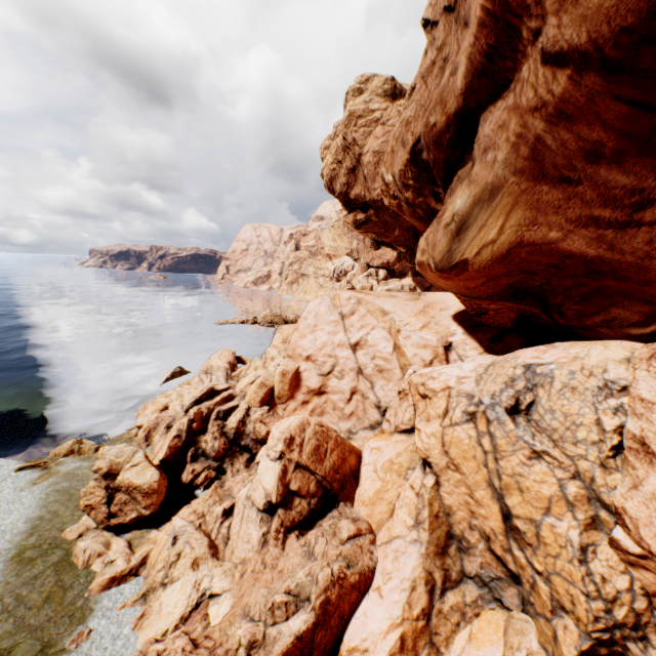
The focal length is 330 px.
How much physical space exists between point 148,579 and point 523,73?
1866 centimetres

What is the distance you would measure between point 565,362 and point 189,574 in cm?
1384

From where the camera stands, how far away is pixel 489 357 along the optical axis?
486 inches

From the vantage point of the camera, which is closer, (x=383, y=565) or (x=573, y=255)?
(x=573, y=255)

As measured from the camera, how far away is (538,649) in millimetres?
8391

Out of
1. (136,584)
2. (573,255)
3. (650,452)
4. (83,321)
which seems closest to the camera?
(650,452)

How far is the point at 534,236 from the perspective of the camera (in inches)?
326

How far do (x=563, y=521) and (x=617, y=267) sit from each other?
607 cm

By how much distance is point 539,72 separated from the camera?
265 inches

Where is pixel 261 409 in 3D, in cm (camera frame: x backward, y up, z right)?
(-1802, -448, -363)

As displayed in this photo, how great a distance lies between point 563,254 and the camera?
809 cm

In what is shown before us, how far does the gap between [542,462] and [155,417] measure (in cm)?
2003

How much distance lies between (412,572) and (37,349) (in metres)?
48.8

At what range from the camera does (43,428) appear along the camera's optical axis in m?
22.9

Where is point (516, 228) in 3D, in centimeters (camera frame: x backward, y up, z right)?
(-849, 259, 487)

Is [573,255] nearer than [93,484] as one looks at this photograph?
Yes

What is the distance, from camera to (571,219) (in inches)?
301

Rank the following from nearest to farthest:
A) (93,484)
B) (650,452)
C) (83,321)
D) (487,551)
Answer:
(650,452), (487,551), (93,484), (83,321)

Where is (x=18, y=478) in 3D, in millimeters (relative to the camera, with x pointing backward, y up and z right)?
(-17172, -7861, -16179)

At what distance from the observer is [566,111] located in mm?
6684

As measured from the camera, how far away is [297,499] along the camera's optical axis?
11883mm

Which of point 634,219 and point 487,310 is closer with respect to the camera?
point 634,219

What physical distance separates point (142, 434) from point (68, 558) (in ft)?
25.4
